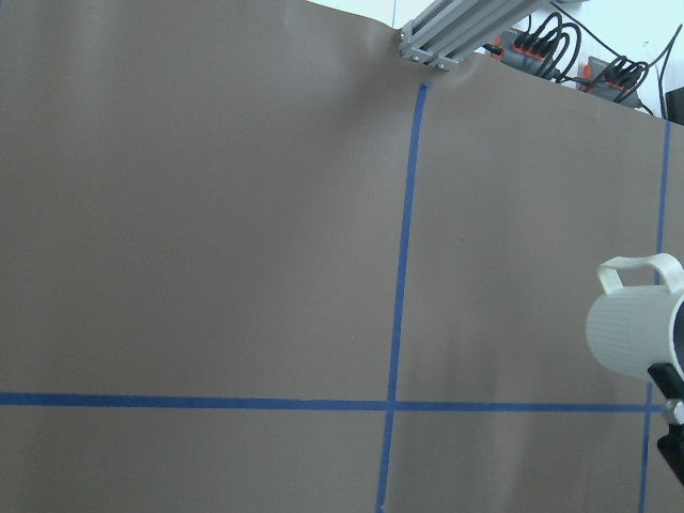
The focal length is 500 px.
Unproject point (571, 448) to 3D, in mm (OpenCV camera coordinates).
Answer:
(283, 234, 614)

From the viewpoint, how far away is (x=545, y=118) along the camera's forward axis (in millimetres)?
612

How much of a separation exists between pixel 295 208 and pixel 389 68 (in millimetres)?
186

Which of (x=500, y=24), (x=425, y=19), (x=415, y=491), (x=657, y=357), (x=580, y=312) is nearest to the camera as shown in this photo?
(x=657, y=357)

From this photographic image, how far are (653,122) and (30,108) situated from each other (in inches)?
29.33

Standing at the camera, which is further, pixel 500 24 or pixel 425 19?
pixel 425 19

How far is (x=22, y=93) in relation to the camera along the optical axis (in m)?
0.405

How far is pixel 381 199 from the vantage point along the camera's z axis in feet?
1.724

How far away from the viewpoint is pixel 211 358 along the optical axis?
455 millimetres

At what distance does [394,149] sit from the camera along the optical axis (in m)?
0.533

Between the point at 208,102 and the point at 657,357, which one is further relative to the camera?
the point at 208,102

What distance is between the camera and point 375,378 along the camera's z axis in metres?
0.517

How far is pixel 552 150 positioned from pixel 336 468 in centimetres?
45.1

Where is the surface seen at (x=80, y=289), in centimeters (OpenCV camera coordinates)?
(-22.0, 2.5, 41.8)

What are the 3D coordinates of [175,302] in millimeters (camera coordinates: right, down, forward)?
(-149, 39, 446)

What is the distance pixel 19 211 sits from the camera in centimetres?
40.2

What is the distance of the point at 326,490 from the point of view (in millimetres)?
493

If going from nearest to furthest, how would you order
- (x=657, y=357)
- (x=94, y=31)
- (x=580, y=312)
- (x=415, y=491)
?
(x=657, y=357), (x=94, y=31), (x=415, y=491), (x=580, y=312)

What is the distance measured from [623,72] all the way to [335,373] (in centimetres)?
62.6

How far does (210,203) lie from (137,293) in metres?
0.102

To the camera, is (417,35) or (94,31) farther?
(417,35)

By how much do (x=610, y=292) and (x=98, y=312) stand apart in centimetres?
44.8

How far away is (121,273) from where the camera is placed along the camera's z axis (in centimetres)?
43.0
